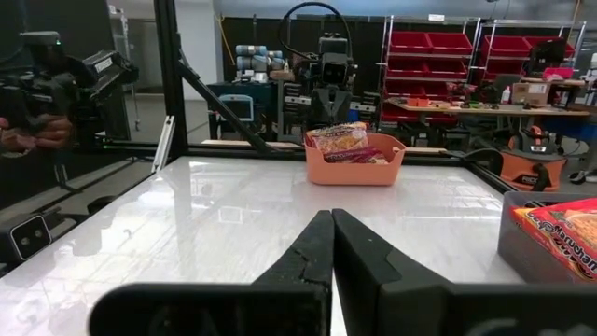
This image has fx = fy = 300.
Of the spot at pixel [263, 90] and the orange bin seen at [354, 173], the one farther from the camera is the spot at pixel [263, 90].
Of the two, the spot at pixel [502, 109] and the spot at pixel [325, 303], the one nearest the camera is the spot at pixel [325, 303].
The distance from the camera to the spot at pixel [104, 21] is 3.0 m.
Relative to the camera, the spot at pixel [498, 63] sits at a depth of 3.6 m.
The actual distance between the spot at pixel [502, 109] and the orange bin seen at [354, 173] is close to 3.0 m.
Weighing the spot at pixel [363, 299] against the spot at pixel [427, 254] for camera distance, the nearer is the spot at pixel [363, 299].
